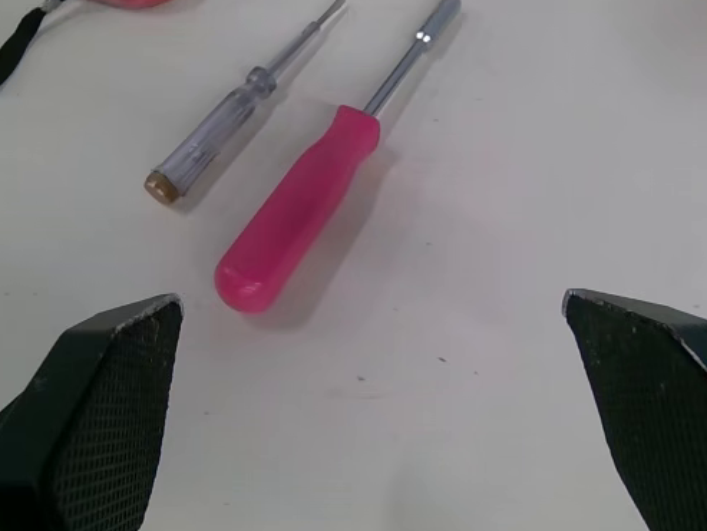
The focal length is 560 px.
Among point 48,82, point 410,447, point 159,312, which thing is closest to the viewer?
point 159,312

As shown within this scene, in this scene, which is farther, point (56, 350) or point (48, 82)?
point (48, 82)

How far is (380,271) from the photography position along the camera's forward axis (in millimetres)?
198

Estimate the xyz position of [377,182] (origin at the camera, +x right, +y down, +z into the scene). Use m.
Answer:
(0.009, -0.031, 0.215)

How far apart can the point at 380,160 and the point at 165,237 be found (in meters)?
0.086

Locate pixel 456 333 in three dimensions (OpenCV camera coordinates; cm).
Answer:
(3.4, 2.2, 18.7)

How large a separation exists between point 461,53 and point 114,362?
222 millimetres

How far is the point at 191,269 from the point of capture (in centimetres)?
19.1

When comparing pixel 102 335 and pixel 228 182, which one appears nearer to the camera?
pixel 102 335

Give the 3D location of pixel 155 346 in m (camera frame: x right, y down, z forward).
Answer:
(-0.031, 0.013, 0.087)

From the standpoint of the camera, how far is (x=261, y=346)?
18.0 cm

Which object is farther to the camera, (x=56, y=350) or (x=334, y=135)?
(x=334, y=135)

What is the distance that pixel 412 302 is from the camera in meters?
0.193

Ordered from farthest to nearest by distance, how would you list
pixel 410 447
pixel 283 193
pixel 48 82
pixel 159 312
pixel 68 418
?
1. pixel 48 82
2. pixel 283 193
3. pixel 410 447
4. pixel 159 312
5. pixel 68 418

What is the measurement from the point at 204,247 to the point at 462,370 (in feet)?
0.319

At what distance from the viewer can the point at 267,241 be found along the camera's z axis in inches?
7.19

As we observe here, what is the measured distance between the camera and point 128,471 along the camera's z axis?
0.073 m

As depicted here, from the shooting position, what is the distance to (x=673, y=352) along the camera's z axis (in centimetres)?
7.3

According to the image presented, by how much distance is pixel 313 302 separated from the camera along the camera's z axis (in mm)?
190

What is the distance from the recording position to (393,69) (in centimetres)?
24.3

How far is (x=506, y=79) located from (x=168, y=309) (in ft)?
0.653

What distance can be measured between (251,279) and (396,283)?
51 millimetres

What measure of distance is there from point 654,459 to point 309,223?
13.1 cm
